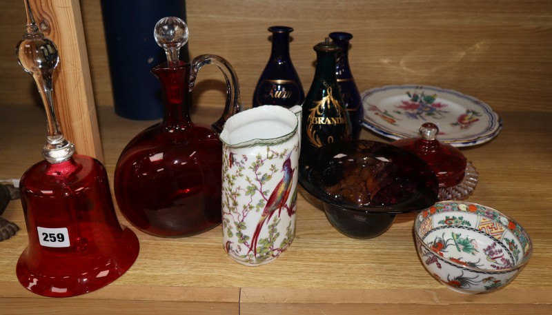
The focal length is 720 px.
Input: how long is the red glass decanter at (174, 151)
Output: Approximately 26.9 cm.
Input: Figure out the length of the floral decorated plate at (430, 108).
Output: Roughly 23.3 cm at its longest.
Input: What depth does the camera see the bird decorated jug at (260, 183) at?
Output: About 84.3 cm.
